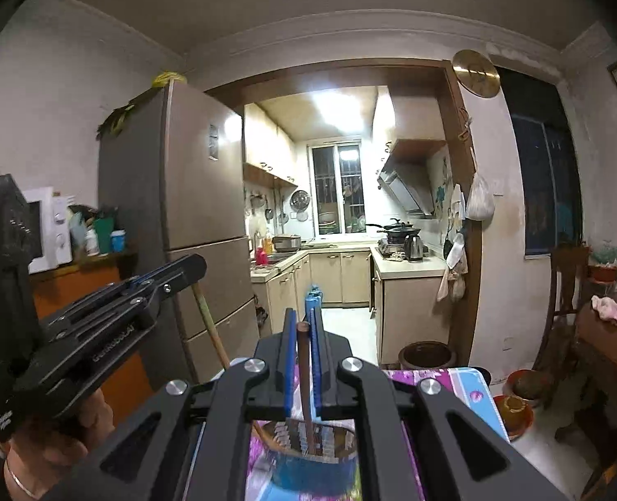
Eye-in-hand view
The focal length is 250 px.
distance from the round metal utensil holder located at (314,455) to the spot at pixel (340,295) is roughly 3.00 meters
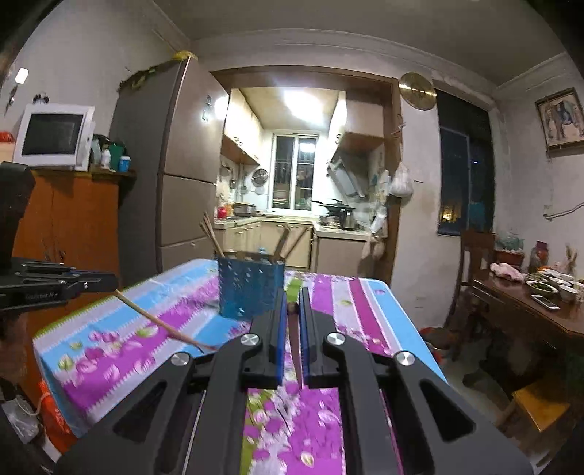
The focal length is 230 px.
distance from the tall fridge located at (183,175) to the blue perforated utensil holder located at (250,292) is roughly 0.91 meters
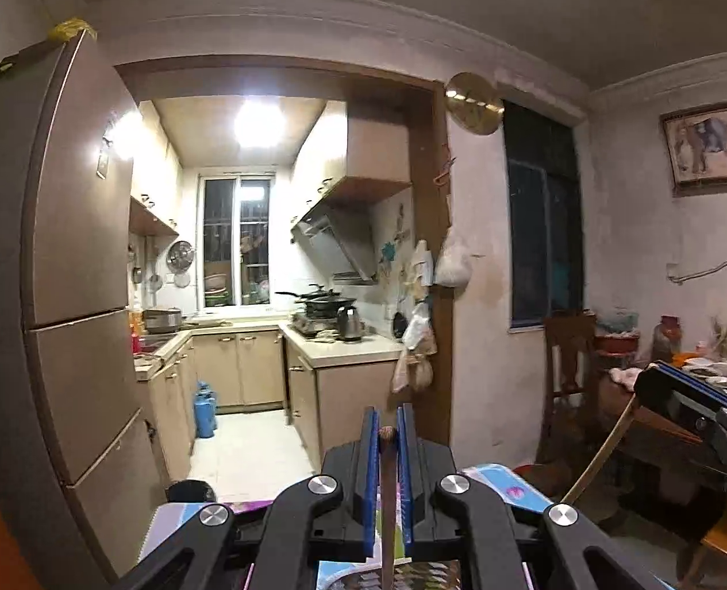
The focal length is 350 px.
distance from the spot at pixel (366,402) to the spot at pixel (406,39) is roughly 1.89 meters
